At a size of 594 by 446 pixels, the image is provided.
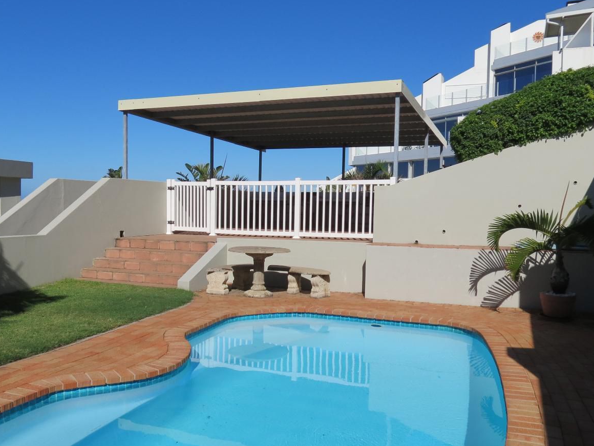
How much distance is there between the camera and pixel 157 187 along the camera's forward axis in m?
12.1

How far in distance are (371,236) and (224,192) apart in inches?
142

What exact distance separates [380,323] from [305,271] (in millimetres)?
1955

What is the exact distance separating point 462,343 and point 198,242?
232 inches

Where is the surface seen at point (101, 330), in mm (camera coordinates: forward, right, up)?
(6348, -2554, -1400)

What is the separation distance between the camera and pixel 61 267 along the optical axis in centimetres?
971

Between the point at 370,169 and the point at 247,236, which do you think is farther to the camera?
the point at 370,169

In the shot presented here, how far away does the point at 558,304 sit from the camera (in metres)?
7.64

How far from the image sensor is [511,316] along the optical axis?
8111 mm

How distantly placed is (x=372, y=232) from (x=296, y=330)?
3.62 meters

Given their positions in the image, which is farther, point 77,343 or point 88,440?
point 77,343

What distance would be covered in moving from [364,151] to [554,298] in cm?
3830

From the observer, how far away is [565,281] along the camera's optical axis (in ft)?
25.4

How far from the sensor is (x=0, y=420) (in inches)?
153

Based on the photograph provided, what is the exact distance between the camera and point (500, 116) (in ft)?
32.6

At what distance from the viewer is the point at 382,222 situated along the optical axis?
10219 mm

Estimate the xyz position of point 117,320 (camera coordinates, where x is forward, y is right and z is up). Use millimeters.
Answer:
(6893, -2551, -1372)

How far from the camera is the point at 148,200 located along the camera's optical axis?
11840mm

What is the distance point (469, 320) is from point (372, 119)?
6572 millimetres

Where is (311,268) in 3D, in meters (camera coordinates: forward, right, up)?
(9.68, 0.27, -0.89)

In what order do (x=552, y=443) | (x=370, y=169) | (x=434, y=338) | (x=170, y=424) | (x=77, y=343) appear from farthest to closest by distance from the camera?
1. (x=370, y=169)
2. (x=434, y=338)
3. (x=77, y=343)
4. (x=170, y=424)
5. (x=552, y=443)

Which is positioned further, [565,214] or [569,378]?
[565,214]

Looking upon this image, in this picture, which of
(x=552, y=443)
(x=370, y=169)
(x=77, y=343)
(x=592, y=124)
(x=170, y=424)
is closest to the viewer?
(x=552, y=443)
